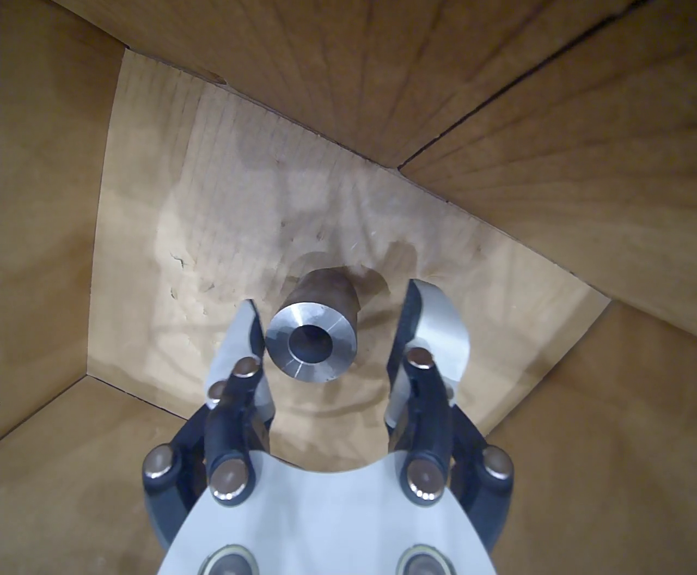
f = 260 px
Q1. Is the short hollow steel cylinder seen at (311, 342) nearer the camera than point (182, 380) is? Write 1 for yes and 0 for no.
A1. 1

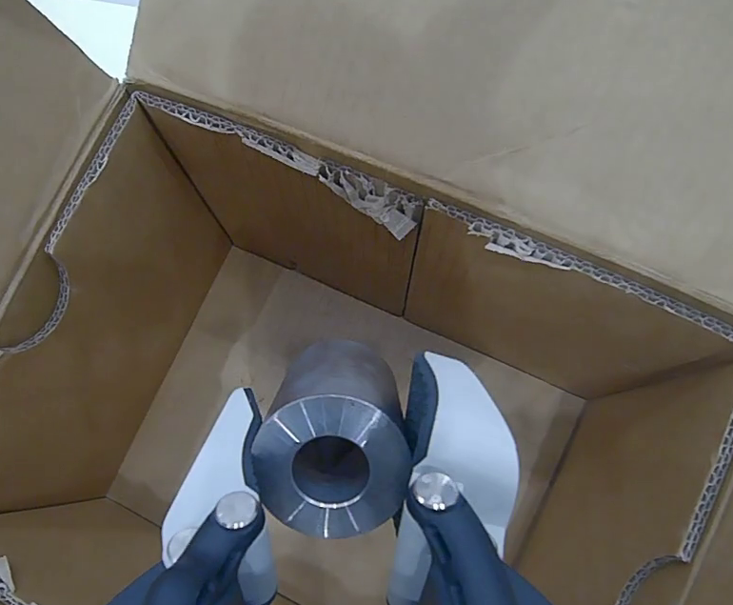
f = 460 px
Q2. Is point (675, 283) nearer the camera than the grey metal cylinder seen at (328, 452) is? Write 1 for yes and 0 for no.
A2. 0

